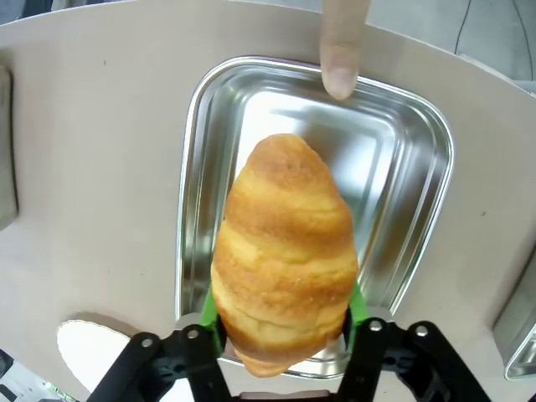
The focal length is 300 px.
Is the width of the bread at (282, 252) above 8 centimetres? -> nope
